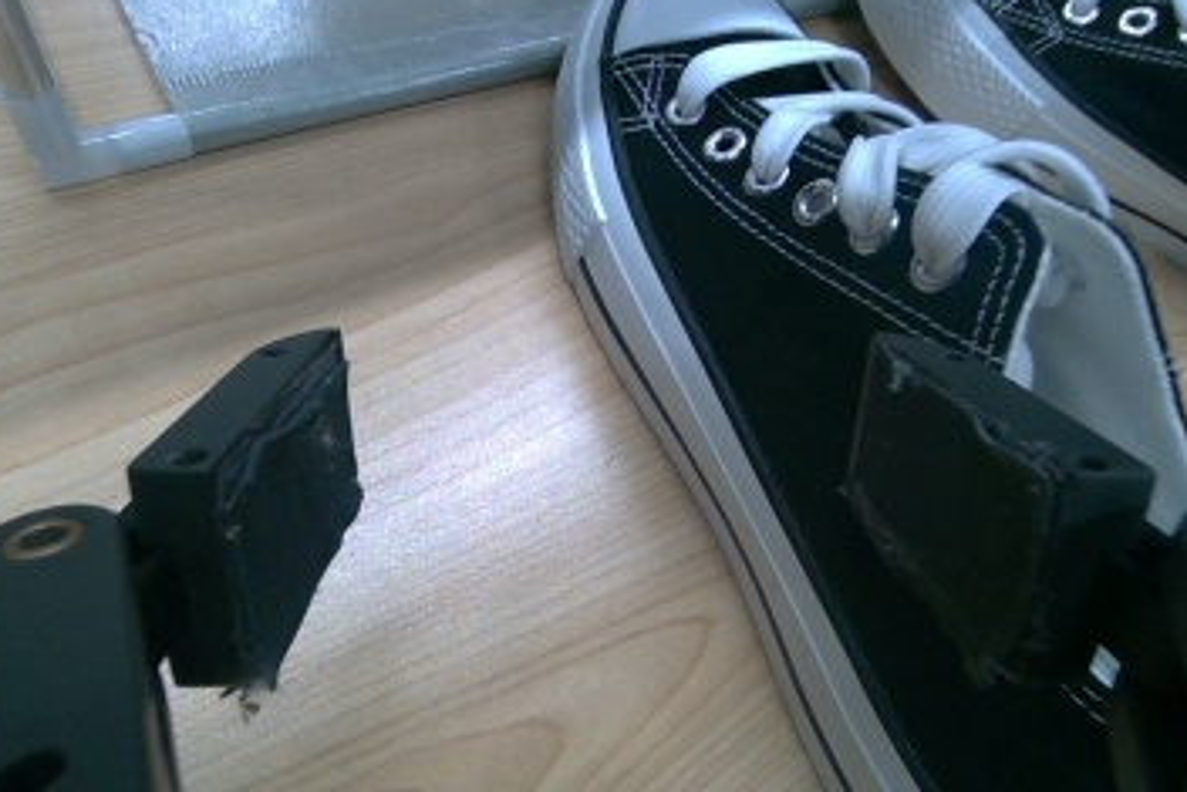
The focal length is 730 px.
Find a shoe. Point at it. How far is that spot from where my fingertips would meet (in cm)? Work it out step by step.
Where the fingertips would meet: pixel (592, 356), depth ≈ 10.8 cm
Shoe: pixel (784, 224), depth ≈ 15.3 cm
Forward = object depth - fingertip depth = 15.3 - 10.8 = 4.5 cm
Right of the fingertips ≈ 4.2 cm
Down from the fingertips ≈ -3.0 cm
Distance = sqrt(forward^2 + right^2 + down^2) = sqrt(4.5^2 + 4.2^2 + (-3.0)^2) = 6.8 cm
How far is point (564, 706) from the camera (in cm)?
14.6
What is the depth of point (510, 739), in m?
0.14
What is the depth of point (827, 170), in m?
0.15
